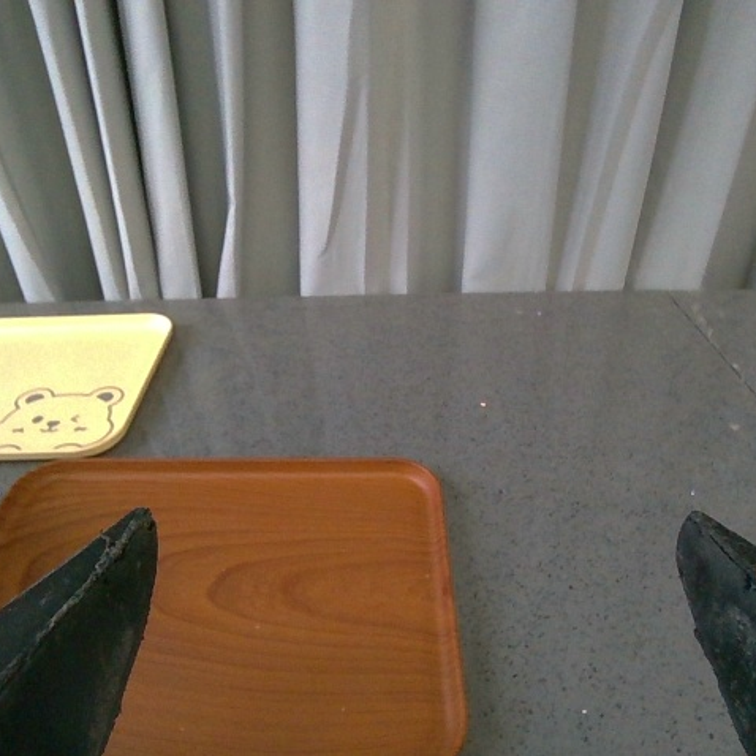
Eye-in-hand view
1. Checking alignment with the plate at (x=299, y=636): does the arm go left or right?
left
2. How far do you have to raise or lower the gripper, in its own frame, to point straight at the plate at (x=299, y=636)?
Down: 0.227 m.
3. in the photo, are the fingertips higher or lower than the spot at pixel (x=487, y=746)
Higher.
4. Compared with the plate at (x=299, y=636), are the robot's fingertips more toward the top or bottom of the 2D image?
Top.
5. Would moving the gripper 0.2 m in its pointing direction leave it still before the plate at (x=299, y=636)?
No.
